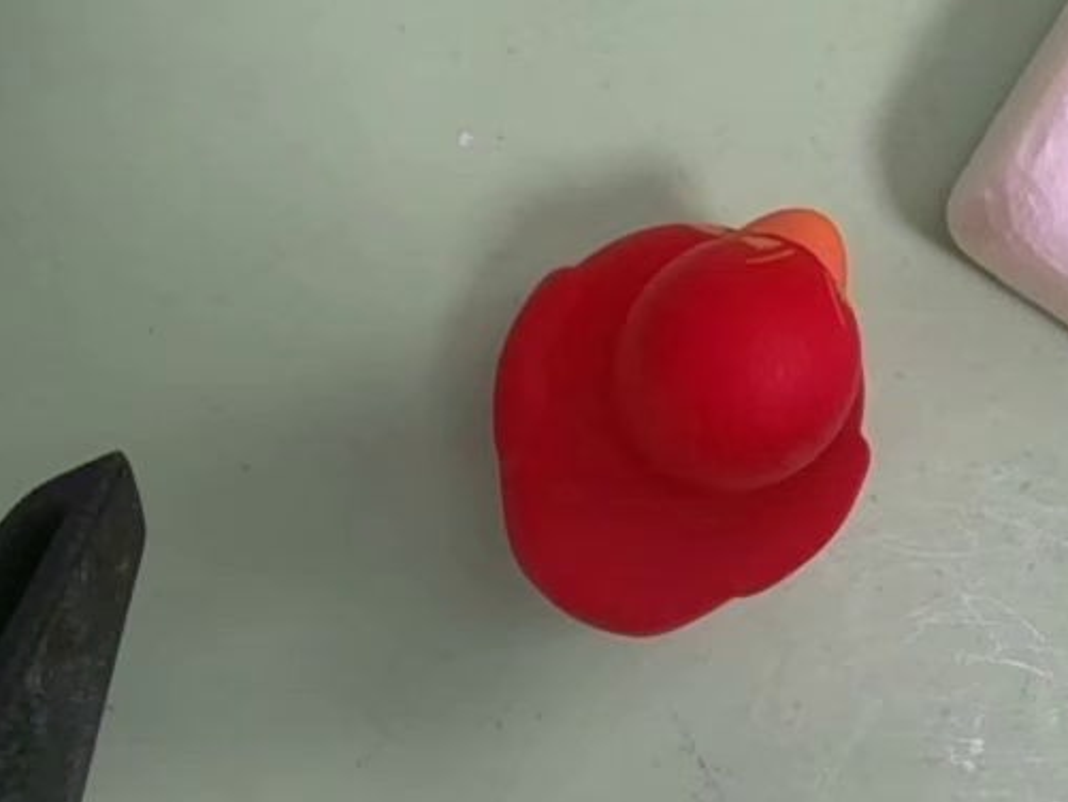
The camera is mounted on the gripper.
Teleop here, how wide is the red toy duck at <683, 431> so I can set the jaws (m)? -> 0.043 meters.
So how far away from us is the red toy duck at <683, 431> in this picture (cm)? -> 14.6 centimeters.
